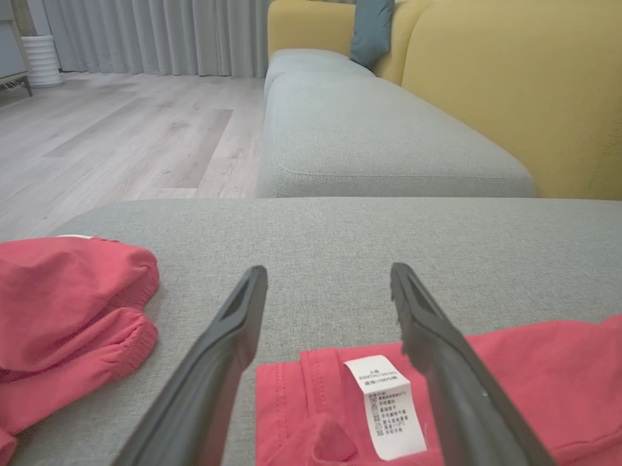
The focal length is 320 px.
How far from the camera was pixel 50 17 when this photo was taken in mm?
2996

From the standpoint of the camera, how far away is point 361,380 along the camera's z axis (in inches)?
6.27

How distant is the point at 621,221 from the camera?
14.61 inches

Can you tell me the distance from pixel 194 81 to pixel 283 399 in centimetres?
342.9

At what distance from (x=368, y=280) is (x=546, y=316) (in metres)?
0.138

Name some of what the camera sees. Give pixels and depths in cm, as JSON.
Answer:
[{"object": "label", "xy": [385, 404], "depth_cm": 15.3}]

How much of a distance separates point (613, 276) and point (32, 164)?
1.828 m

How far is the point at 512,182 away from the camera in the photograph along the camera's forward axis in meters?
0.606

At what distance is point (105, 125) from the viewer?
1.808 meters

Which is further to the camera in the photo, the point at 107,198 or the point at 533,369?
the point at 107,198

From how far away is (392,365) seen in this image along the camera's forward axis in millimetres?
188

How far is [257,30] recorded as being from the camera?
3.205 metres

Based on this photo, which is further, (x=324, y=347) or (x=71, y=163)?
(x=71, y=163)

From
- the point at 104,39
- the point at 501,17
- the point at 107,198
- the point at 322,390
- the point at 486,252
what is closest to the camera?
the point at 322,390

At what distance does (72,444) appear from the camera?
0.159 meters

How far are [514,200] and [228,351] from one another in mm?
466

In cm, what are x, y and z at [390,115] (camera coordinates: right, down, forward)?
(19.7, -29.2, 78.6)

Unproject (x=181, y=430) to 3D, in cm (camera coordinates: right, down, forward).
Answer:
(-2.4, 3.6, 5.7)
